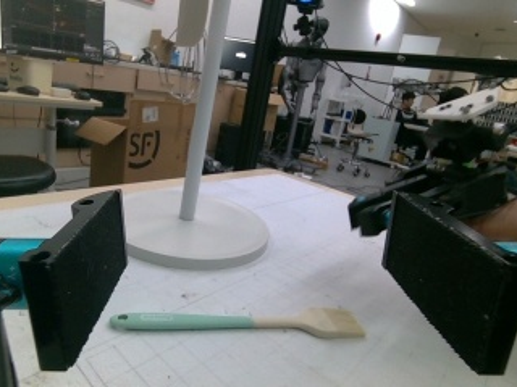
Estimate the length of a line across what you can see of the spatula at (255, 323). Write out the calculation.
True size ≈ 20.0 cm
Edge pixels: (110, 323), (357, 323)
Size in pixels = 357 - 110 = 247 px
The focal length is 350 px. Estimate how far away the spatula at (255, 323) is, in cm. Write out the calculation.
Distance = focal length × true size / size in pixels = 350 × 20.0 / 247 = 28.3 cm
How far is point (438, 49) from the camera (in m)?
4.68
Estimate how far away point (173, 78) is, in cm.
310.8
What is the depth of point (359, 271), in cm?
40.0
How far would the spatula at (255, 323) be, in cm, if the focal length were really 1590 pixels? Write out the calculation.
Distance = focal length × true size / size in pixels = 1590 × 20.0 / 247 = 128.7 cm
